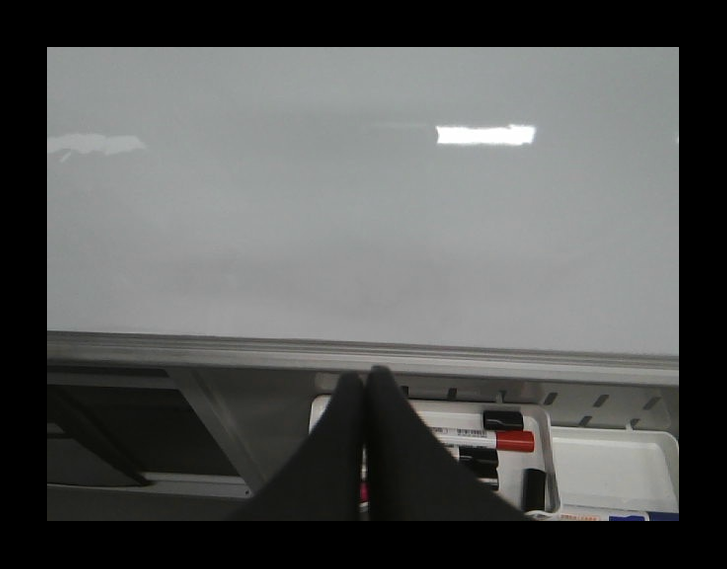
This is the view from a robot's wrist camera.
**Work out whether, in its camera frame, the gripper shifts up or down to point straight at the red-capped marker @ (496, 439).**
Down

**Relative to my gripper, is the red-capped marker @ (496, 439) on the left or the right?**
Right

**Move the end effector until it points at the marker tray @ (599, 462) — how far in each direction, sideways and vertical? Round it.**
Right 20 cm; down 22 cm

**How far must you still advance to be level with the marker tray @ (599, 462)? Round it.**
23 cm

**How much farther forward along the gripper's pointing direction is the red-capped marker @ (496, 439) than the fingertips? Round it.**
22 cm

